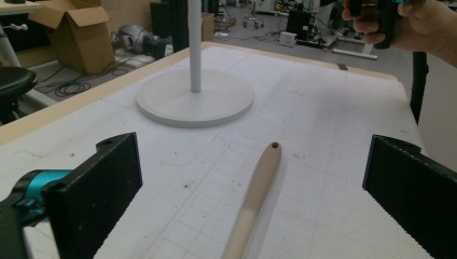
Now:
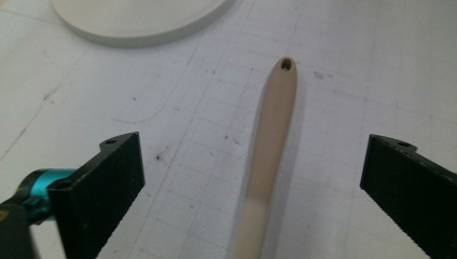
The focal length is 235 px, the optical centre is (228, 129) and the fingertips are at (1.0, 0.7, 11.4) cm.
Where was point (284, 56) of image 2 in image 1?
[274, 141]
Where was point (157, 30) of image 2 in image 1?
[197, 119]
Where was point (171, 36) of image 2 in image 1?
[205, 124]
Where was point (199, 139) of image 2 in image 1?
[215, 180]
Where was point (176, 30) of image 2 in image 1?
[209, 121]
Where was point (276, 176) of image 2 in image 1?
[264, 201]
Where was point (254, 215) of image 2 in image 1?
[247, 219]
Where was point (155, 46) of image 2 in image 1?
[193, 128]
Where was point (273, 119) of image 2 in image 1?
[264, 170]
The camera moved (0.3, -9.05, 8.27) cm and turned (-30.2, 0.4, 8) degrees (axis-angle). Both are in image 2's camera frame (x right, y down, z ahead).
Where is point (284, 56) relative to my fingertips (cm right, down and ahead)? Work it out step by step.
Match in image 1: (274, 141)
Lens distortion: small
Without the rotation = (274, 141) rotated by (30.2, -0.4, -8) degrees = (270, 1)
Disparity in y = 1 - 56 = -55 px
Pixels from centre = 1 - 129 = -128 px
Depth = (focal length * move down - pixels from centre * move ahead) / disparity = (235 * (-9.05) - (-128) * 8.27) / (-55) = (-2126.75 - (-1058.56)) / (-55) = -1068.19 / (-55) = 19.4 cm
Right of the camera = (x - centre x) * depth / focal length = (284 - 228) * 19.4 / 235 = 4.6 cm
Down from the camera = (y - centre y) * depth / focal length = (56 - 129) * 19.4 / 235 = -6.0 cm
Offset = (right, down, depth) - fingertips = (4.6, -6.0, 19.4) - (1.0, 0.7, 11.4) = (3.6, -6.7, 8.0) cm
Between the fingers? no
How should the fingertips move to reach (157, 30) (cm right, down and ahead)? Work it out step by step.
Match in image 1: (197, 119)
Lens distortion: small
Without the rotation = (197, 119) rotated by (30.2, -0.4, -8) degrees = (178, -15)
Disparity in y = -15 - 30 = -45 px
Pixels from centre = -15 - 129 = -144 px
Depth = (focal length * move down - pixels from centre * move ahead) / disparity = (235 * (-9.05) - (-144) * 8.27) / (-45) = (-2126.75 - (-1190.88)) / (-45) = -935.87 / (-45) = 20.8 cm
Right of the camera = (x - centre x) * depth / focal length = (157 - 228) * 20.8 / 235 = -6.3 cm
Down from the camera = (y - centre y) * depth / focal length = (30 - 129) * 20.8 / 235 = -8.8 cm
Offset = (right, down, depth) - fingertips = (-6.3, -8.8, 20.8) - (1.0, 0.7, 11.4) = (-7.3, -9.5, 9.4) cm
Between the fingers? no
